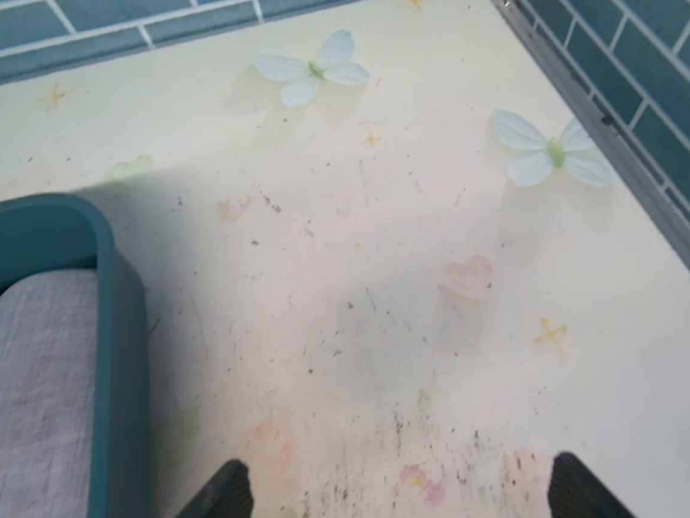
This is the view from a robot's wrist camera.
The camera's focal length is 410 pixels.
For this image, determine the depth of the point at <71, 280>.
Around 0.254 meters.
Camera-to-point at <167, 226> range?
Around 0.339 meters.
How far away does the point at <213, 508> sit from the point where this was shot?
Around 0.082 meters.
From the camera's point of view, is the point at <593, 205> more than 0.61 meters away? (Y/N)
N.
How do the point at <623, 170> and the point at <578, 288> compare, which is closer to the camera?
The point at <578, 288>.
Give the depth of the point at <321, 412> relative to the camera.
Around 0.263 meters.
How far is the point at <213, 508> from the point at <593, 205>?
Around 0.328 meters.
